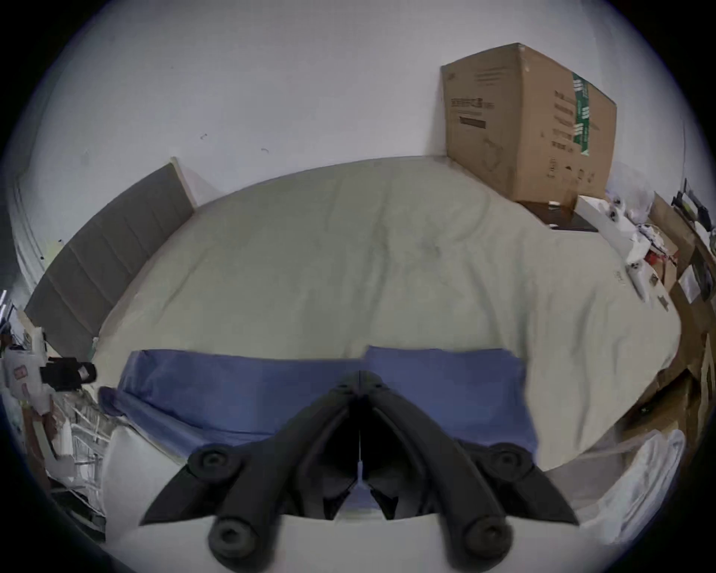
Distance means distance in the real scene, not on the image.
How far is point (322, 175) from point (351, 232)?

They're about 21.2 inches apart.

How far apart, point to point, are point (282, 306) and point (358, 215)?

~11.3 inches

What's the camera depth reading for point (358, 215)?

Around 19.1 inches.

